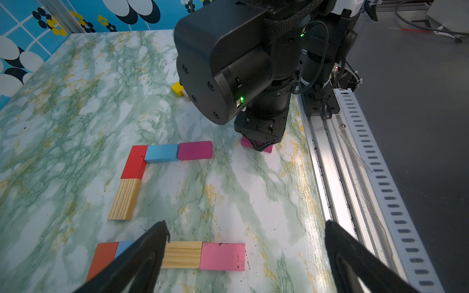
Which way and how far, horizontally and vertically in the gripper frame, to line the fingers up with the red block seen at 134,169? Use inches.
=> left by 7.4 inches / down by 3.5 inches
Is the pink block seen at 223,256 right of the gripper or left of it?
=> left
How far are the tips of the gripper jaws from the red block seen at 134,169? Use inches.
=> 10.6 inches
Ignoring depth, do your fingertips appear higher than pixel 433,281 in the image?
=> yes
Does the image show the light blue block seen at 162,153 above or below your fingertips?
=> above
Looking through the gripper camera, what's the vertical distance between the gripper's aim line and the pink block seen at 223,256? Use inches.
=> down by 5.8 inches
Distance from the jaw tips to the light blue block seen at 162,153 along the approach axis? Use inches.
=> 7.7 inches
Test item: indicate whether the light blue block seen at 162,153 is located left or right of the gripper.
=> left
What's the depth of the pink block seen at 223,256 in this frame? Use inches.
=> 8.7 inches
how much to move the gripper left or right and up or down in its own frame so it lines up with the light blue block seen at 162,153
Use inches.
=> left by 5.8 inches / down by 2.9 inches
